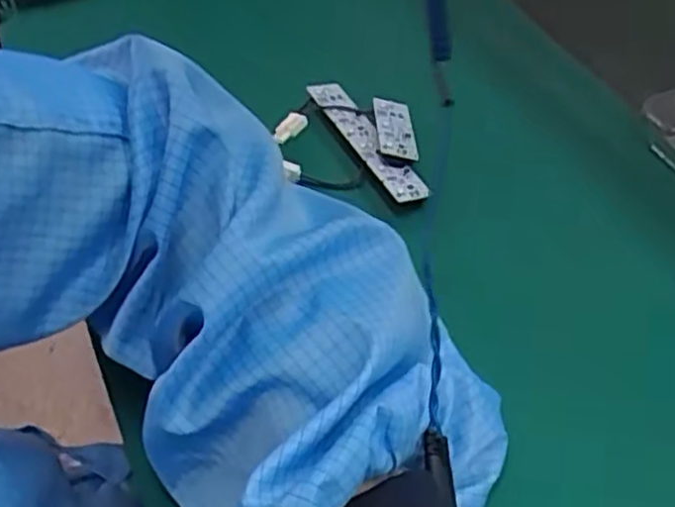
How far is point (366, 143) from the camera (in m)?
0.480
